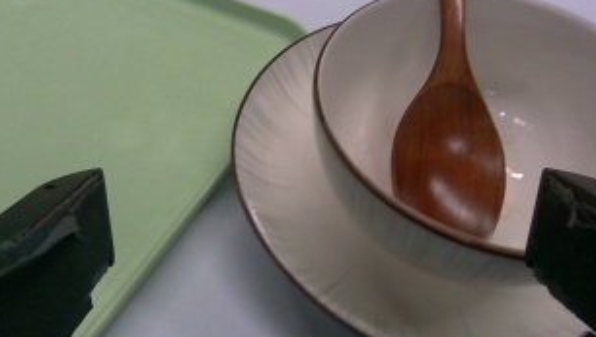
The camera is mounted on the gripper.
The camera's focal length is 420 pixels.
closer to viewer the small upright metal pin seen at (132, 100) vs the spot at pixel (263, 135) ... Not visible
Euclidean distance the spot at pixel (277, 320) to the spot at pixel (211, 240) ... 0.045 m
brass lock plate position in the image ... Not in view
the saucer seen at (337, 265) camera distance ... 0.167 m
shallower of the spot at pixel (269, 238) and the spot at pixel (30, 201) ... The spot at pixel (30, 201)
